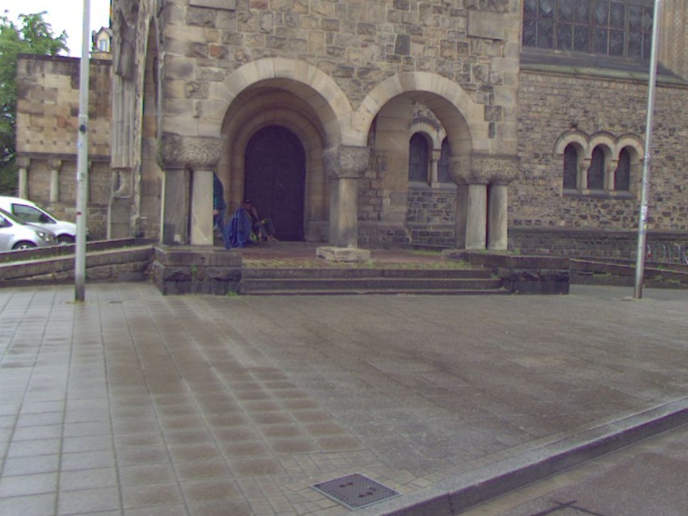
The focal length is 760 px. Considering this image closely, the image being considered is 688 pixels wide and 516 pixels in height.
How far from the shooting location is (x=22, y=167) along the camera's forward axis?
87.9ft

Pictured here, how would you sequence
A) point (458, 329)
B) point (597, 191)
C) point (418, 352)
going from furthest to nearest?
point (597, 191) → point (458, 329) → point (418, 352)

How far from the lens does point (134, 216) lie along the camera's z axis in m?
18.3

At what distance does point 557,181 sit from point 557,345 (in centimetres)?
1621

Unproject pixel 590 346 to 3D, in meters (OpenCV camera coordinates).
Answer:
(2.74, 0.95, 8.62)

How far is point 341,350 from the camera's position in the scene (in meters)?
7.72

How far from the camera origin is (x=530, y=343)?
28.0ft

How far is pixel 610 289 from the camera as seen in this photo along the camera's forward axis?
48.7 feet

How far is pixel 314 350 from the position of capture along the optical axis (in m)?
7.73

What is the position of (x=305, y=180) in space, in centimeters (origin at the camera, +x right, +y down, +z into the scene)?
(-105, -201, 2042)

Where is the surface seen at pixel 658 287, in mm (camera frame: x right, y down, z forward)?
(6462, 584, 15897)

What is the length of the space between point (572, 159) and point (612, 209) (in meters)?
1.98

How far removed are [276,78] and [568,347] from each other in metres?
7.66

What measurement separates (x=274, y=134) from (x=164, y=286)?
31.0 ft

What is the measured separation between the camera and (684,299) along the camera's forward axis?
13.8 meters

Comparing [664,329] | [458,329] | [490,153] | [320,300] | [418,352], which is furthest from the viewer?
[490,153]

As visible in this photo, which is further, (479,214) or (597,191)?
(597,191)

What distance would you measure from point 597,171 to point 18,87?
1999 centimetres

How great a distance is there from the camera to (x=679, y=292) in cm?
1500

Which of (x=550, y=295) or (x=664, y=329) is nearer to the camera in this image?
(x=664, y=329)

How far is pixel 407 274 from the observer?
13.4 metres

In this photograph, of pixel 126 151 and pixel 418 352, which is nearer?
pixel 418 352

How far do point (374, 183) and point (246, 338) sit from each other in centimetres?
1227
